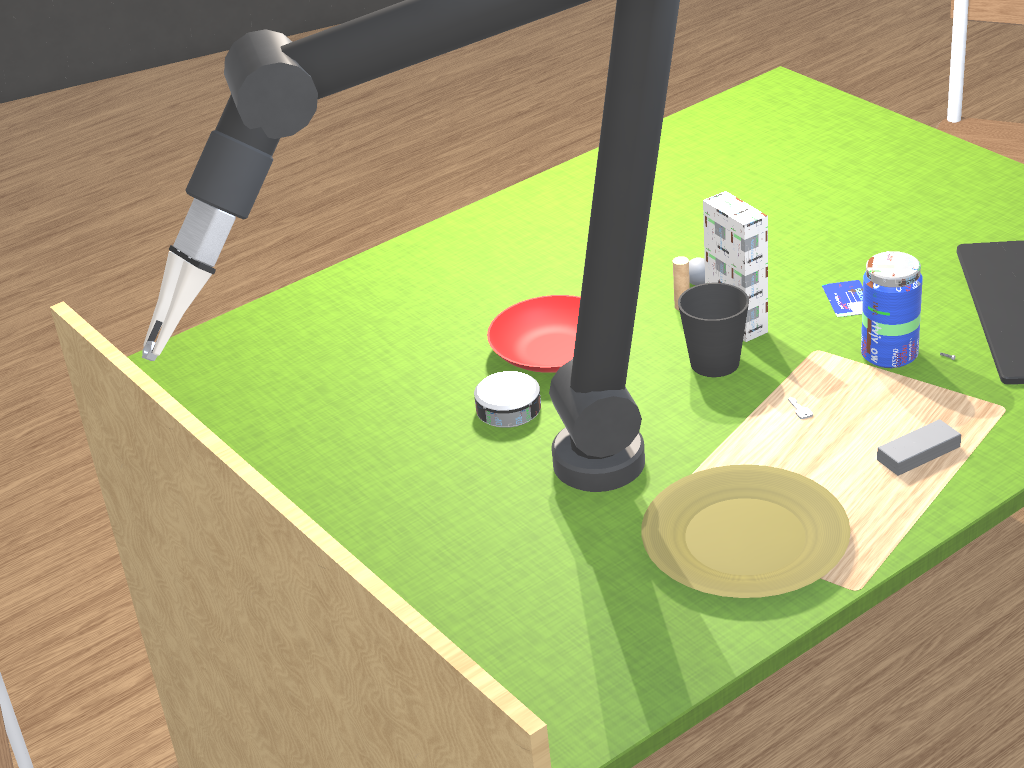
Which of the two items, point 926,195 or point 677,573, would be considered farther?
point 926,195

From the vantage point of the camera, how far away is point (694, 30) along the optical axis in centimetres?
521.0

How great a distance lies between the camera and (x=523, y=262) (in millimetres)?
2585

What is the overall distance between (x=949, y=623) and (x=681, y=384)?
40.54 inches

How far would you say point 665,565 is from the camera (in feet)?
6.502

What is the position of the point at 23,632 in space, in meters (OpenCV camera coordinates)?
(-0.908, 0.462, 3.255)

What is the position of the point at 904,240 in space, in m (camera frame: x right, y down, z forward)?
(0.570, -0.208, 2.543)

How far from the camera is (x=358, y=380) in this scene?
2368 millimetres

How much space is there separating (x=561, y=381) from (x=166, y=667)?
36.17 inches

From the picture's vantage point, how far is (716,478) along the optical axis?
2.106 metres

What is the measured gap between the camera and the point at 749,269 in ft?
7.548

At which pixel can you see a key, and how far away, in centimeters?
[800,409], 222.2 centimeters

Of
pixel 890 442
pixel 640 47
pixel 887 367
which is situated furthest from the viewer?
pixel 887 367

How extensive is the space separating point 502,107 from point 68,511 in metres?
1.909

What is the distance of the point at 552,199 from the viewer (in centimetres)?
273.4

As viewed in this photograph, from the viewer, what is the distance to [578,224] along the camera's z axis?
104.83 inches

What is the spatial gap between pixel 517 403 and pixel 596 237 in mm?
333

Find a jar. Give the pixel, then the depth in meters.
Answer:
(891, 309), 2.225 meters

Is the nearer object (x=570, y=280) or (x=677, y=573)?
(x=677, y=573)
